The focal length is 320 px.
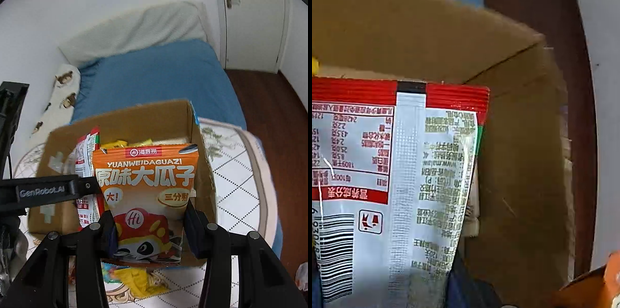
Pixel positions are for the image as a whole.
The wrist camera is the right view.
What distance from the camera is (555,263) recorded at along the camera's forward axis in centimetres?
23.0

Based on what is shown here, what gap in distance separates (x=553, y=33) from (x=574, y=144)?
59.4 cm

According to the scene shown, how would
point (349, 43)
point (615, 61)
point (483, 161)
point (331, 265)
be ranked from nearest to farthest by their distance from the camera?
point (331, 265) → point (349, 43) → point (483, 161) → point (615, 61)

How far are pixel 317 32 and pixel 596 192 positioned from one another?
181.5 cm

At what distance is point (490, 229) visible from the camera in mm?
281

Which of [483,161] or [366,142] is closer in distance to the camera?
[366,142]

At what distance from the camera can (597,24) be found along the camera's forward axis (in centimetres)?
163.4

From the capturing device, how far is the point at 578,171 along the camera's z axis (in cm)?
161.7

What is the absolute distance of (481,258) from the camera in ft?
0.930

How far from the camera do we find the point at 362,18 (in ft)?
0.592

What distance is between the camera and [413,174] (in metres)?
0.099

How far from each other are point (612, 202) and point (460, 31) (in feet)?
5.579

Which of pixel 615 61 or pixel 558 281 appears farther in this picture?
pixel 615 61

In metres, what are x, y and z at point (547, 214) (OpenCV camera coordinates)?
(0.067, 0.046, 0.243)

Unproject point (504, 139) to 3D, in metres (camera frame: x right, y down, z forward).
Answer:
(0.034, -0.012, 0.274)

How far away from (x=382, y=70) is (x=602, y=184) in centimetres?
171.7

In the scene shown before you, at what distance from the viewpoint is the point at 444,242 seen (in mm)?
103
